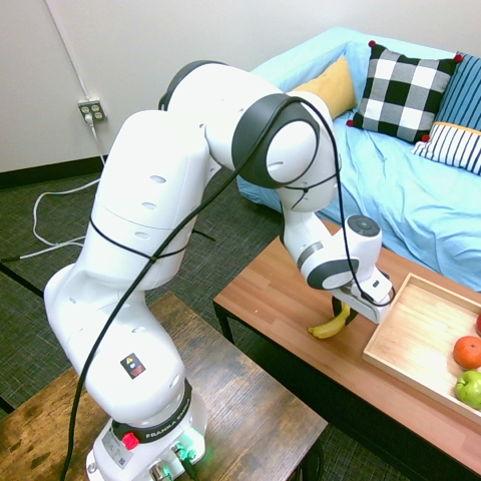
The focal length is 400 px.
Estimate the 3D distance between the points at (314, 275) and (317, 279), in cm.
1.0
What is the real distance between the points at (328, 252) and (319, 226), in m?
0.079
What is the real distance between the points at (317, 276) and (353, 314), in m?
0.261
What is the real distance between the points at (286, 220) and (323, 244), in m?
0.089
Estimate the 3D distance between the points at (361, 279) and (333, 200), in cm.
29.6
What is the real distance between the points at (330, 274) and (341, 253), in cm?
4.7
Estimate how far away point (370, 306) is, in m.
0.922
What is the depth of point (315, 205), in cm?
62.1
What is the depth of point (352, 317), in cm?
100.7
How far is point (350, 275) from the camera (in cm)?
80.4
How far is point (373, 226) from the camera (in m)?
0.802
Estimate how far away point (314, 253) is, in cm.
79.6
